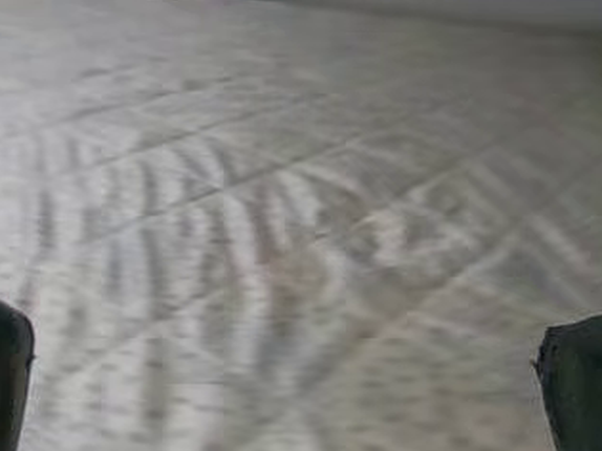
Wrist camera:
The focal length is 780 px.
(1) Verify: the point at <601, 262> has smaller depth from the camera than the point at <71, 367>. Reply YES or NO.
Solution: NO
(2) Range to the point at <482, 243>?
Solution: 59.2 cm
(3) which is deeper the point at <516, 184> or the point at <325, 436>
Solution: The point at <516, 184>
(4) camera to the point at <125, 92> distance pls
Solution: 78.2 cm
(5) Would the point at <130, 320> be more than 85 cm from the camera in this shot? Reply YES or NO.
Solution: NO
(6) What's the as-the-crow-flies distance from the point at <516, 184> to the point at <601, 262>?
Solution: 14.9 cm
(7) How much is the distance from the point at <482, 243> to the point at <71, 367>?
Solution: 33.6 cm
